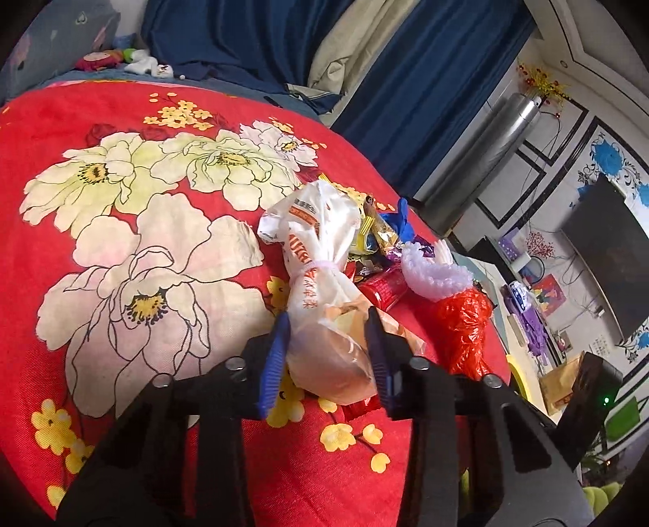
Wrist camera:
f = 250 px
nearest pick (the point at (287, 448), the point at (531, 210)) ... point at (287, 448)
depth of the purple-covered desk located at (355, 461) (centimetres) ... not in frame
the point at (209, 124) depth value (centimetres) ... 28.9
sensor-to-red flowered bedcover located at (170, 121) distance (centimetres) ... 25.1
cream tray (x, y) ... can't see any cream tray
white knotted bag in view ... yes
